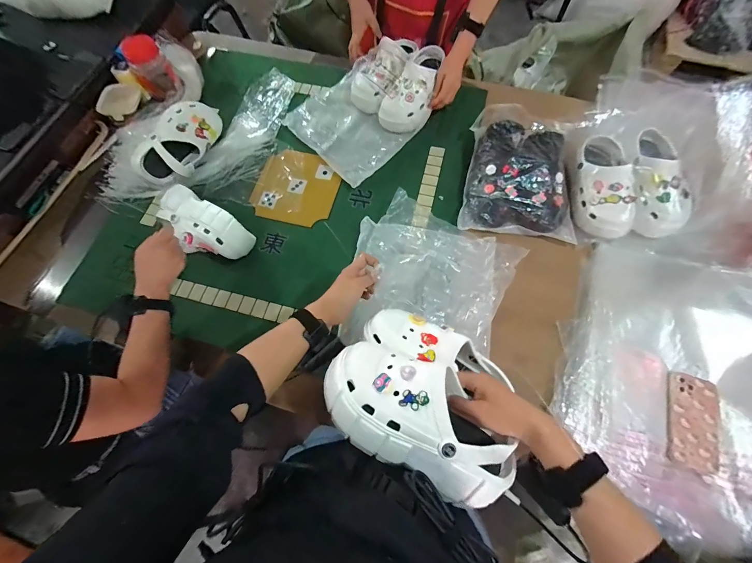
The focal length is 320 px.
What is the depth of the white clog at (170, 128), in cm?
80.8
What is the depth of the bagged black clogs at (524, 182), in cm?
76.0
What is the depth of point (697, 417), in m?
0.581
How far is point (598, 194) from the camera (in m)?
0.664
